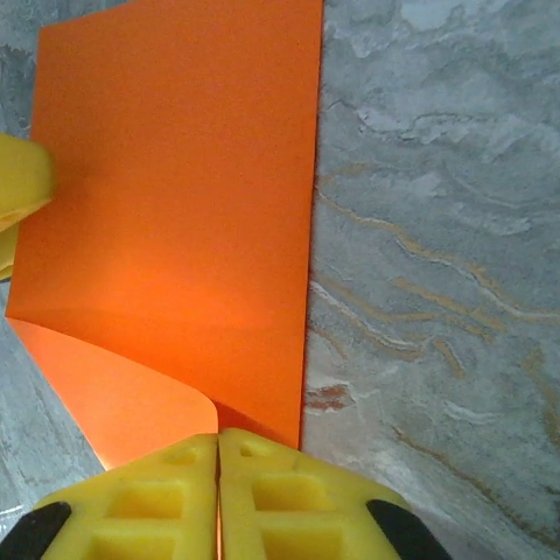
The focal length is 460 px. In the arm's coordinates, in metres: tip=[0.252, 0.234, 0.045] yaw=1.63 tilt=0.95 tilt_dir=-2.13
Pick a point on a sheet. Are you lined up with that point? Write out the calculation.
Sheet: at (190, 197)
Spot straight below the gripper: (309, 425)
Offset right in the image ≈ -0.031 m
Offset up in the image ≈ 0.061 m
Image right, in the arm's axes = (cos(yaw), sin(yaw)) = (cos(1.63), sin(1.63)) = (-0.059, 0.998)
Image up, in the arm's axes = (-sin(yaw), cos(yaw)) = (-0.998, -0.059)
Move = offset right · image right + offset up · image up = -0.031 · (-0.059, 0.998) + 0.061 · (-0.998, -0.059) = (-0.059, -0.035) m
New position = tip + move = (0.252, 0.234) + (-0.059, -0.035) = (0.193, 0.199) m
Distance to move = √((-0.059)² + (-0.035)²) = 0.069 m
Lined up (within 0.02 m)? 0.069 ≥ 0.02, so no
